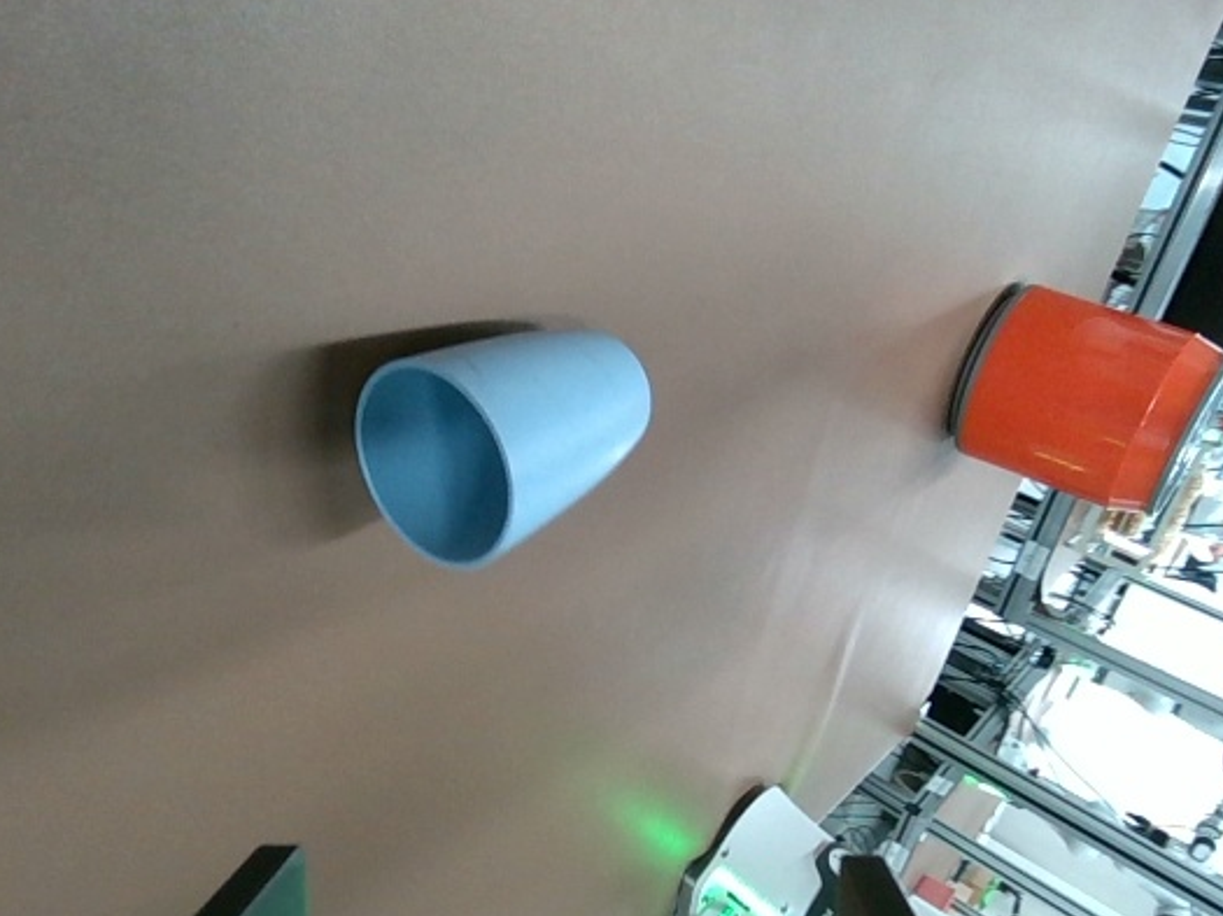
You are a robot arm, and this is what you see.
**Let me know whether the orange can located at (1084, 399) exceeds 110 millimetres in width. Reply YES or NO.**
YES

